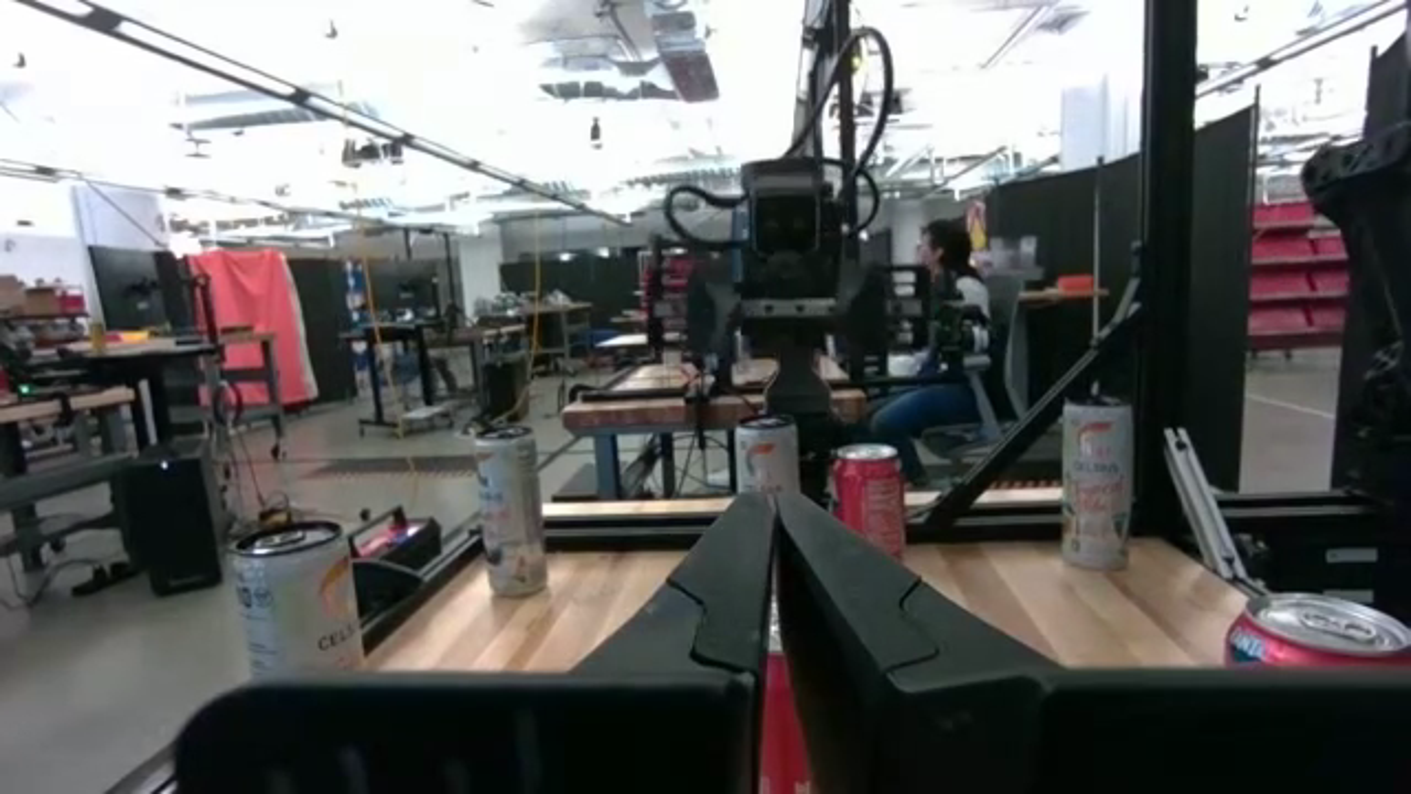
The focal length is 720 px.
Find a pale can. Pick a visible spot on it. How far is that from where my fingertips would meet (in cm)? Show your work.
Where the fingertips would meet: at (776, 528), depth: about 11.0 cm
Pale can: at (1099, 417), depth: about 63.2 cm
Ahead = object depth - fingertip depth = 63.2 - 11.0 = 52.2 cm
Right of the fingertips: about 33.6 cm
Down from the fingertips: about -0.6 cm
Distance = sqrt(ahead^2 + right^2 + down^2) = sqrt(52.2^2 + 33.6^2 + (-0.6)^2) = 62.1 cm
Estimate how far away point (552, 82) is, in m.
4.899
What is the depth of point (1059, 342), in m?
3.306
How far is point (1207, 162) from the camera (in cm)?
293.9
